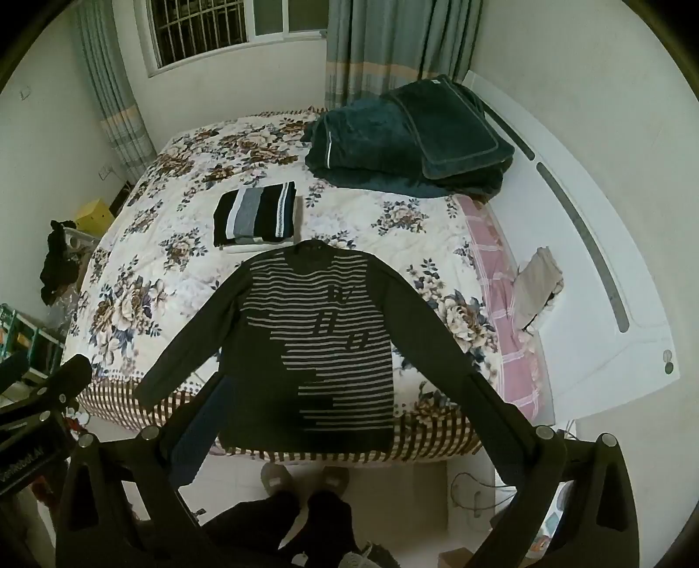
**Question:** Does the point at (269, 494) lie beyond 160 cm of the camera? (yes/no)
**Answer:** no

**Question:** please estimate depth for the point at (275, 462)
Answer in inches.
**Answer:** It's roughly 27.9 in from the lens.

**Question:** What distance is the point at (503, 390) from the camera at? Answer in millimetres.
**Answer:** Looks like 741 mm.

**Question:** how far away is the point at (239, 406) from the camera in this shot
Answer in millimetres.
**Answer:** That's 712 mm.

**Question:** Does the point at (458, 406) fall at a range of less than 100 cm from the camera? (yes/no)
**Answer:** yes

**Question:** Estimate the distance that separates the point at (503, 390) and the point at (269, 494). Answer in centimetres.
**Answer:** About 106.0 cm.

